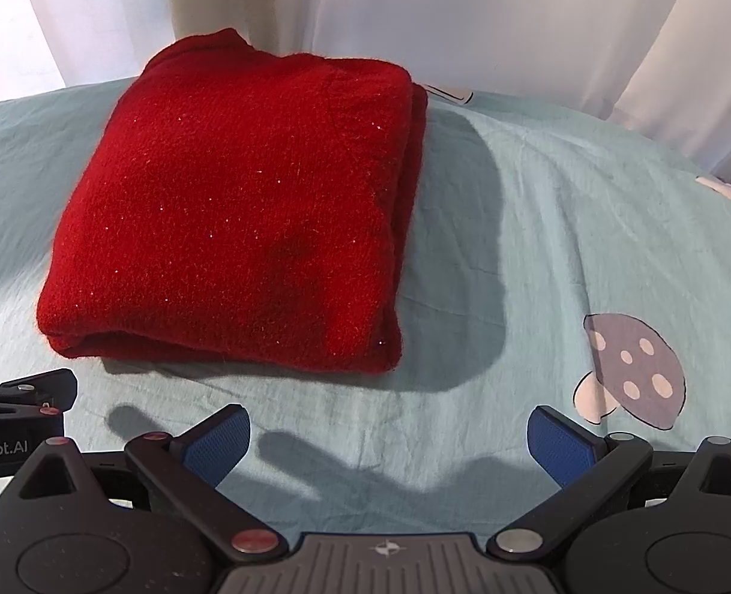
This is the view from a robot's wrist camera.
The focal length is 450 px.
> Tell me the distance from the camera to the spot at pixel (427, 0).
roughly 35.7 centimeters
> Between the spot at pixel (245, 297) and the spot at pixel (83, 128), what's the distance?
roughly 34.0 centimeters
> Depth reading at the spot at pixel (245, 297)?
roughly 18.8 centimeters
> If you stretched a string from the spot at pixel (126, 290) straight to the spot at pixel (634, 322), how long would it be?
roughly 30.8 centimeters
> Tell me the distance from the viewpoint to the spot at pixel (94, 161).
roughly 22.9 centimeters
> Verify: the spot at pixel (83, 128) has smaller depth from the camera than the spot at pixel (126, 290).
nope
